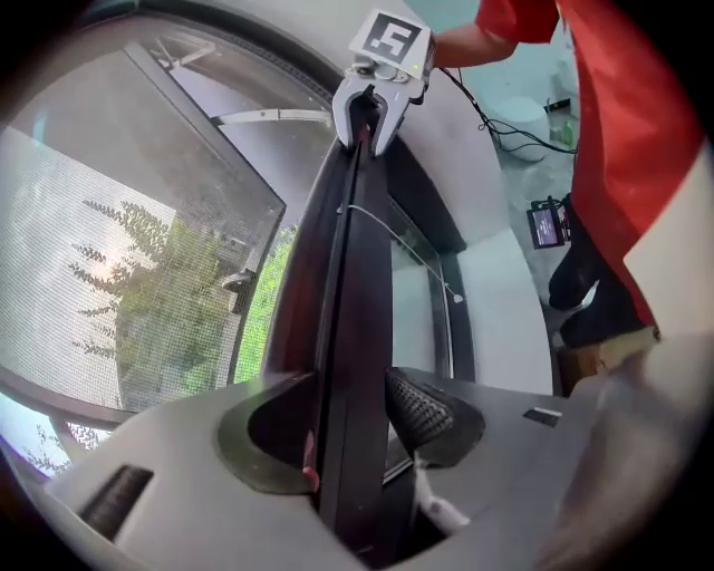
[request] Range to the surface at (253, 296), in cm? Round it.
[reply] 41 cm.
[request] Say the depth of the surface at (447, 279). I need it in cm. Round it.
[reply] 73 cm.
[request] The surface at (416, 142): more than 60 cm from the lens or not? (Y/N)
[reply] N.
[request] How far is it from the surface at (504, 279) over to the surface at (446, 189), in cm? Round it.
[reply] 44 cm.
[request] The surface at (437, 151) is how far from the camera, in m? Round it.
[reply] 0.40 m.
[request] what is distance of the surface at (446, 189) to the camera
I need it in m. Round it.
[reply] 0.50 m.
